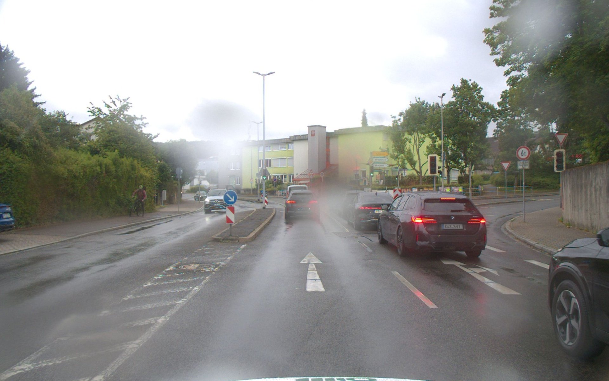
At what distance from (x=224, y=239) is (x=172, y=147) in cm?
5915

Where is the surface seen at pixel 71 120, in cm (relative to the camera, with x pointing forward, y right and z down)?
(3839, -1781, -480)

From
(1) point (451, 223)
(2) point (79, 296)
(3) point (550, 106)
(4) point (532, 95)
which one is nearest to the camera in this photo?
(2) point (79, 296)

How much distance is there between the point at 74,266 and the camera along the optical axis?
420 inches

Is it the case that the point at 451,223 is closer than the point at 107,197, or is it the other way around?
the point at 451,223

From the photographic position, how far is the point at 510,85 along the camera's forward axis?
2192cm

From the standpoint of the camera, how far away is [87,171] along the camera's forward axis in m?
24.3

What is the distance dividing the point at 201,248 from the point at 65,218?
41.0 feet

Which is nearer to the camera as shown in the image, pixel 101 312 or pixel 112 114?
pixel 101 312

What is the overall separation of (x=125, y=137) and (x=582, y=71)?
108 ft

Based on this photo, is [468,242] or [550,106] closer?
[468,242]

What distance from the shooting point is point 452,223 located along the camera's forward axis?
37.0ft

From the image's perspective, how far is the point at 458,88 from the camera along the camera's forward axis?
67277 mm

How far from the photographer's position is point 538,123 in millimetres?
23485

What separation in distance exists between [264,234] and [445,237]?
308 inches

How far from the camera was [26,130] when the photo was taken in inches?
775

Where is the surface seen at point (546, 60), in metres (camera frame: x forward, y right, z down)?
(16.05, 7.43, -3.78)

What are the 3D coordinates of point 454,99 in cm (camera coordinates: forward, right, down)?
(6648, 1876, -1084)

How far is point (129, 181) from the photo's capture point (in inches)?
1242

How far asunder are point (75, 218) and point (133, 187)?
8.78m

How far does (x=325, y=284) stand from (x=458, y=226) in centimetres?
441

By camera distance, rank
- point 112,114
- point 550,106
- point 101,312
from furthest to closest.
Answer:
point 112,114 > point 550,106 > point 101,312

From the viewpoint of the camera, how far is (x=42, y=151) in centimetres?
1996
